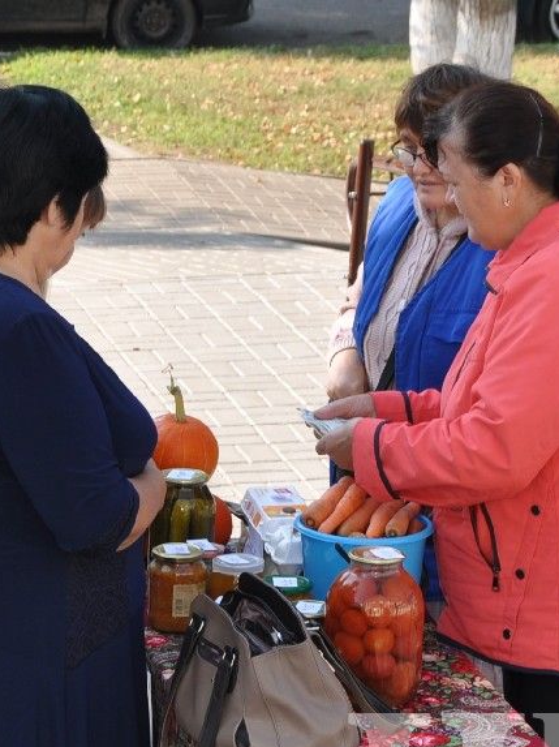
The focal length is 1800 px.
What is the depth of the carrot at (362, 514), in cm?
356.2
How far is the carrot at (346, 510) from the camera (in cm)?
358.6
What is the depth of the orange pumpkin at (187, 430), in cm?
392.4
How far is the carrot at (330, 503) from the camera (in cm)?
364.1
